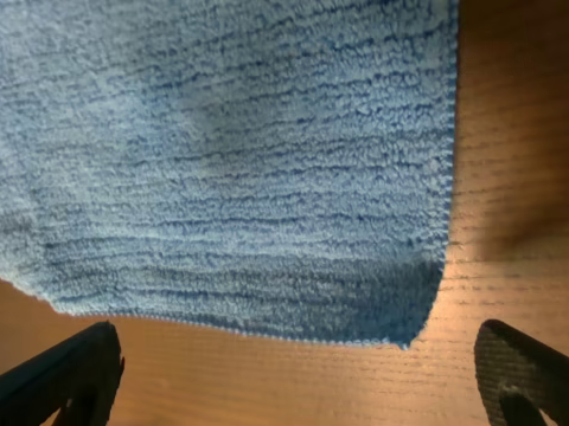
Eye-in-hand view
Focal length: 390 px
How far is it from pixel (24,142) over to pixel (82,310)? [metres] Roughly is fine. 0.08 metres
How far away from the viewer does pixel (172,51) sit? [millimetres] 106 millimetres
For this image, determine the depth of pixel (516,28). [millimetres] 77 millimetres
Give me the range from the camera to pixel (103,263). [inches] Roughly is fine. 6 inches
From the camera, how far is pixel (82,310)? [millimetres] 182 millimetres
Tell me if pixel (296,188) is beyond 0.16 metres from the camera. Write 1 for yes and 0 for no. 0
